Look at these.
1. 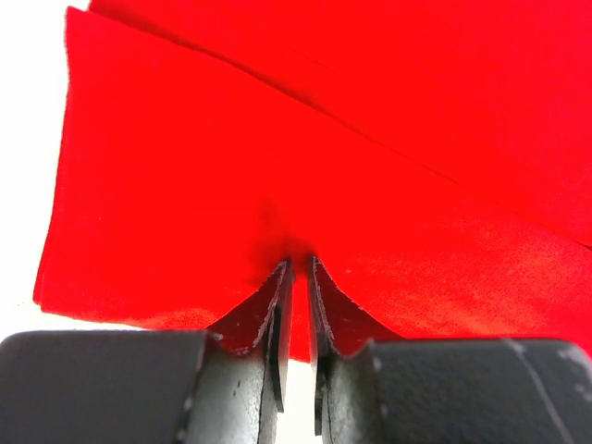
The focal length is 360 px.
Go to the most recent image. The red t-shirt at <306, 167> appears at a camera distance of 5 in.
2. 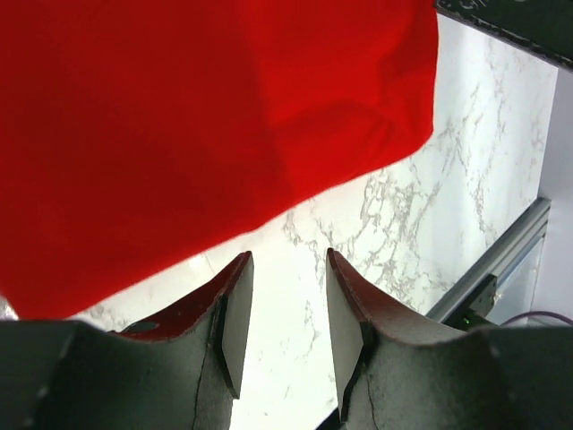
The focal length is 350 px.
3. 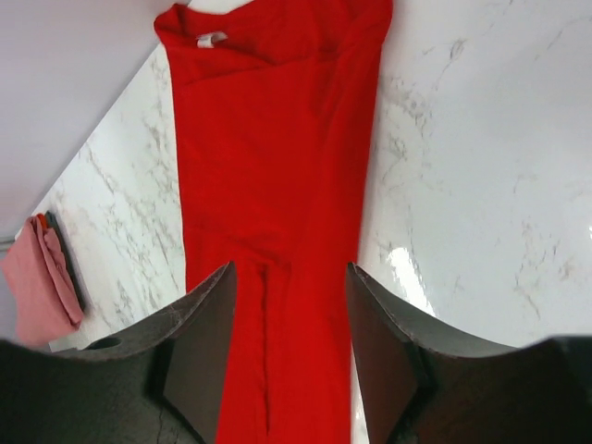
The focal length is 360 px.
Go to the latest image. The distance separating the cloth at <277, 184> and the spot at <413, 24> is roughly 7 in.
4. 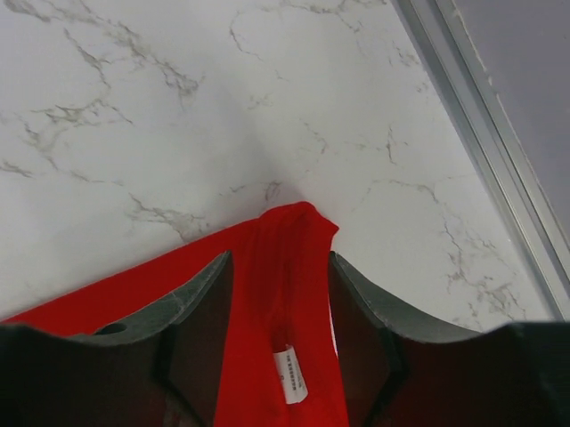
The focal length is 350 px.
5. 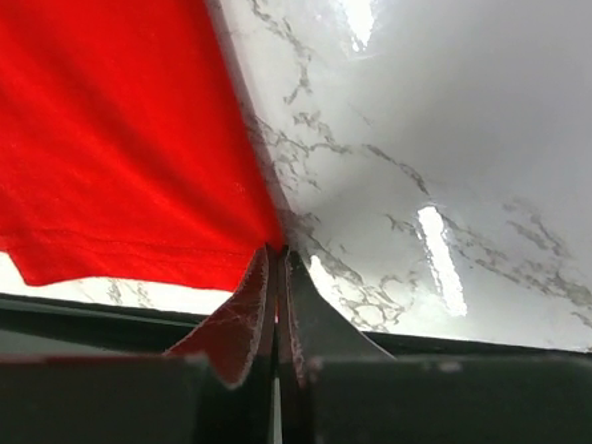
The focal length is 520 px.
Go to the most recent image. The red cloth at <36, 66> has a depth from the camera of 5 in.
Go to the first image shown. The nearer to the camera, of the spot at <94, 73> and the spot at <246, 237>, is the spot at <94, 73>.
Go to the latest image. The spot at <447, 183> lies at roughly 4 in from the camera.
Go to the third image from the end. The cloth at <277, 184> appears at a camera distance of 13 in.
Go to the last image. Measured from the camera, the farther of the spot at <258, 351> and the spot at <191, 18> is the spot at <191, 18>.
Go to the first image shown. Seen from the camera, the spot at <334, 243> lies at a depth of 6 in.
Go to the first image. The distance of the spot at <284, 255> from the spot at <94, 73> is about 4 in.
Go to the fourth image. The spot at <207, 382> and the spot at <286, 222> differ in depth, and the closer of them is the spot at <207, 382>.
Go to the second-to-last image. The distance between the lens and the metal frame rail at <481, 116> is 8 in.
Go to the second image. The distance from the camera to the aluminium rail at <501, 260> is 21 in.
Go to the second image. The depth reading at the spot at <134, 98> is 6 in.
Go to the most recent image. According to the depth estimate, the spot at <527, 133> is 4 in from the camera.
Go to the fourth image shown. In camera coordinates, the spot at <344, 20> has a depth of 8 in.
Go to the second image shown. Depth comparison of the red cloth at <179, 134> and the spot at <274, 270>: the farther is the spot at <274, 270>.
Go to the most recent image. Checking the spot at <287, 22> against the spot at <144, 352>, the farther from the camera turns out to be the spot at <144, 352>.
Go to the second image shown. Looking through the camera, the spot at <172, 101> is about 6 in away.
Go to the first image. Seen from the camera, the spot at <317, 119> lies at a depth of 5 in.
